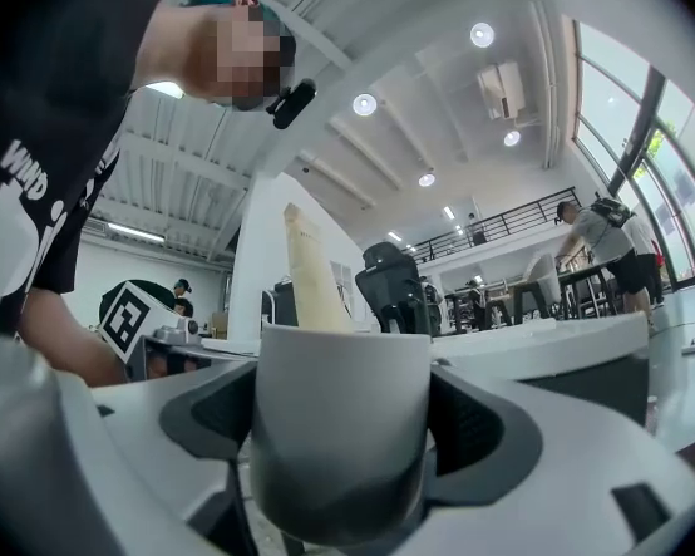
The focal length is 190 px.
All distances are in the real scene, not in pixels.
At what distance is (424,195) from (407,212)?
0.865 metres

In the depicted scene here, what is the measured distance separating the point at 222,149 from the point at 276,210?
1.058 meters

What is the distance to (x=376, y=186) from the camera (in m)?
6.160

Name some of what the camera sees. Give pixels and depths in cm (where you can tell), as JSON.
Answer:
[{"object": "cup", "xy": [339, 423], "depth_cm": 7.0}, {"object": "tube", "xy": [313, 271]}]

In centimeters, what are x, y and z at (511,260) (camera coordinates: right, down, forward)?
(488.2, -50.4, 461.3)

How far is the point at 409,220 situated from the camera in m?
6.374

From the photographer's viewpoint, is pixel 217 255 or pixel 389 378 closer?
pixel 389 378

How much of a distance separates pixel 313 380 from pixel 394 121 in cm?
576.6

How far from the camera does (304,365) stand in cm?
7.3

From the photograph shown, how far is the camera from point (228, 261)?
423.1 cm

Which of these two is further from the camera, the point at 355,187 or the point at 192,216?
the point at 355,187

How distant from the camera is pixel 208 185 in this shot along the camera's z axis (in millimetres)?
2210

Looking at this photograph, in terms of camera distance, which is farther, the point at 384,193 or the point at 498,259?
the point at 384,193

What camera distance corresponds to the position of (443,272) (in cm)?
546.2

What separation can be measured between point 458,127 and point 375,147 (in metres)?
2.393

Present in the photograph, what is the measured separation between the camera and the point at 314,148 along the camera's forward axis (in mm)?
4693

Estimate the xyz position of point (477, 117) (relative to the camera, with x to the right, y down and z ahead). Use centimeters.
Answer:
(337.0, -413.6, 340.5)

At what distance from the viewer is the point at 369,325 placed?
323.7 centimetres
